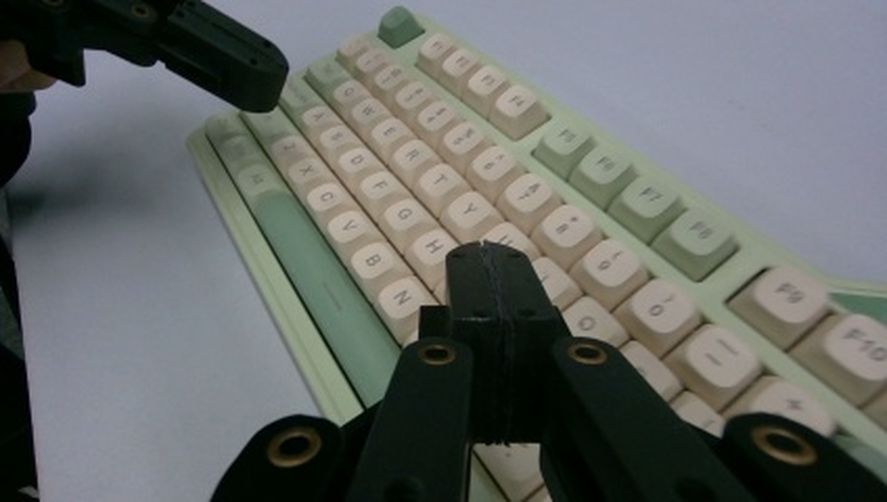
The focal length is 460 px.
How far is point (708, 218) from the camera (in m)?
0.137
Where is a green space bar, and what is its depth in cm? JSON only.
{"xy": [352, 329], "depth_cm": 14.2}
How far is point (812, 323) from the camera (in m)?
0.120
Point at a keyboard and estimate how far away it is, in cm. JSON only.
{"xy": [417, 155], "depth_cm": 18.0}
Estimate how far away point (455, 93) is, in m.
0.202
